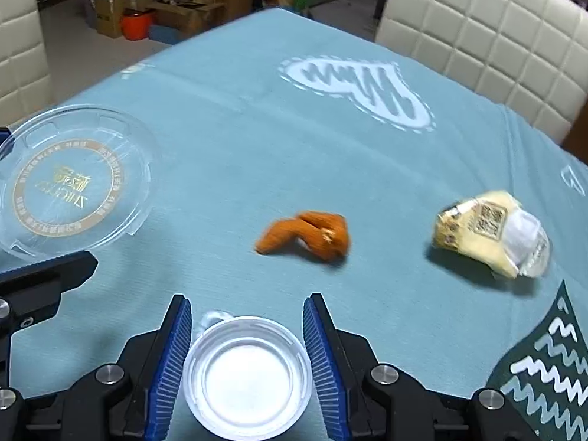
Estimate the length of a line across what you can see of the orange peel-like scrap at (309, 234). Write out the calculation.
Physical span ~ 4.8 cm
Endpoints: (266, 229), (350, 240)
Span in pixels = sqrt((350 - 266)**2 + (240 - 229)**2) = 85 px
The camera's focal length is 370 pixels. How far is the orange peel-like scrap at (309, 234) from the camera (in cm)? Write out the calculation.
Depth = focal length * physical span / span in pixels = 370 * 4.8 / 85 = 20.9 cm
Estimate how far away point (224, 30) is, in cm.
41.8
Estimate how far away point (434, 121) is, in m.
0.327
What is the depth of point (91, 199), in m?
0.153
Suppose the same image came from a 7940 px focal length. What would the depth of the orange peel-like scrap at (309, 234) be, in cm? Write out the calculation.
Depth = focal length * physical span / span in pixels = 7940 * 4.8 / 85 = 448.4 cm
